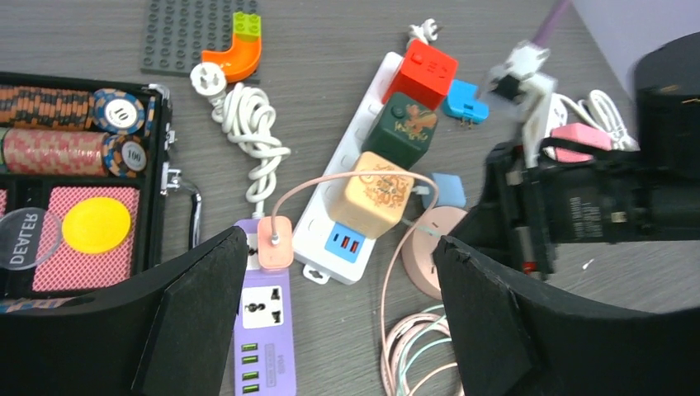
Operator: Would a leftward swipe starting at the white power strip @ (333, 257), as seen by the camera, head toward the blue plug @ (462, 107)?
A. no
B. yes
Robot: A
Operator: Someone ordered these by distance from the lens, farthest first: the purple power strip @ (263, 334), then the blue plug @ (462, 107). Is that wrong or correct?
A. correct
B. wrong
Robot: B
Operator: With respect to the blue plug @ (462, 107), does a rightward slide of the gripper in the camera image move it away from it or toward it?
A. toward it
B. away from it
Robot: A
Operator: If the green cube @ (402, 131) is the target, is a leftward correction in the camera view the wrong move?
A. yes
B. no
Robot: A
